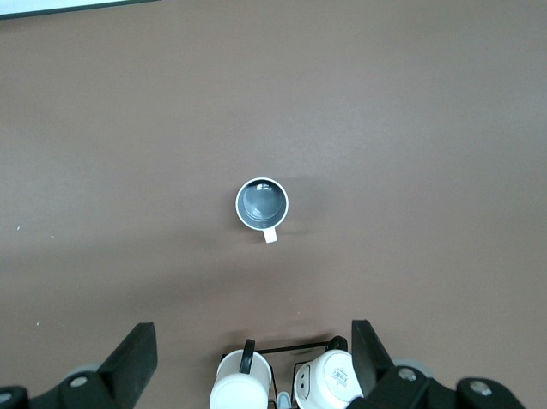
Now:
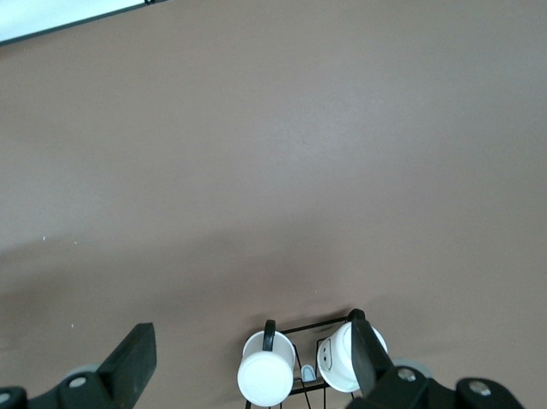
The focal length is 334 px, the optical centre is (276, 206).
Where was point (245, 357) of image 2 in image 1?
[220, 376]
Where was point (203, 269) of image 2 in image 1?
[185, 278]
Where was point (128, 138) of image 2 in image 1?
[122, 134]
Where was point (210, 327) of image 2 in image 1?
[186, 340]
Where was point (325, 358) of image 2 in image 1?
[302, 386]
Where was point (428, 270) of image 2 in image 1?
[414, 302]
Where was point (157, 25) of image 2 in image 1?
[167, 21]
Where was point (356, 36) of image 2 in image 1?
[368, 60]
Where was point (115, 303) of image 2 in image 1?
[87, 304]
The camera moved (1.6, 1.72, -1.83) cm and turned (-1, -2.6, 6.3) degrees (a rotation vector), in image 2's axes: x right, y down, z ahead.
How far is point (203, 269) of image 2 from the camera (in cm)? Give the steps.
In image 1: (185, 278)
Lens distortion: small
Corrected for the turn = (185, 278) rotated by (1, 2.6, -6.3) degrees = (209, 280)
Parallax in y = 280 − 269 = 11 px
Pixels from centre = 280 − 206 = 74 px
Depth = (focal length × move down − pixels from centre × move ahead) / parallax = (334 × 1.72 − 74 × (-1.83)) / 11 = (574.48 − (-135.42)) / 11 = 709.9 / 11 = 64.5 cm
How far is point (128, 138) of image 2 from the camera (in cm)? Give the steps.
In image 1: (122, 134)
Lens distortion: small
Corrected for the turn = (122, 134) rotated by (1, 2.6, -6.3) degrees = (132, 146)
Parallax in y = 146 − 138 = 8 px, too small to triangulate
Depth by eye ≈ 62.4 cm
